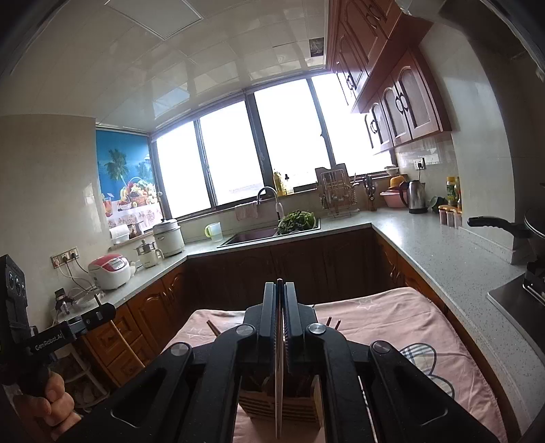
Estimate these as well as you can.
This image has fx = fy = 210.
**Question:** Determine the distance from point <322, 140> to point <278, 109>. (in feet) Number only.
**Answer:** 1.9

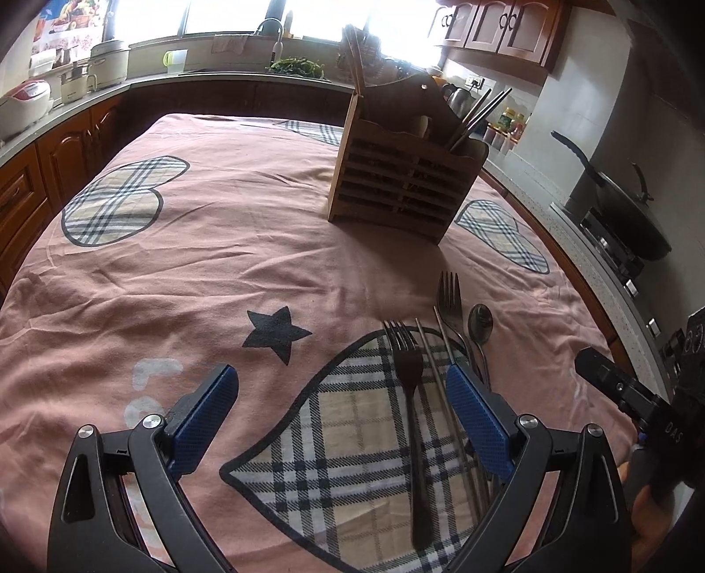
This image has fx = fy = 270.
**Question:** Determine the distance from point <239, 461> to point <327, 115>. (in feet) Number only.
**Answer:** 4.7

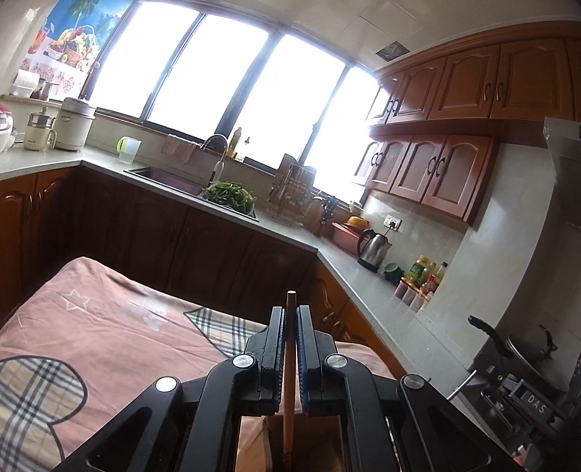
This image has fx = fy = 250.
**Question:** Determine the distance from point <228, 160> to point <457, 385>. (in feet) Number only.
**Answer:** 5.7

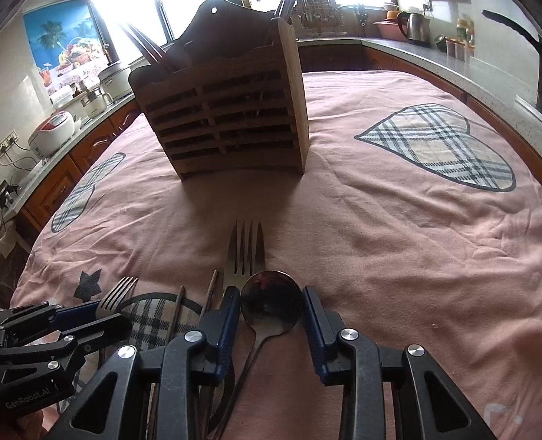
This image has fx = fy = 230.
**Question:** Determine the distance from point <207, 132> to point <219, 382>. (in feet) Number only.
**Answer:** 0.6

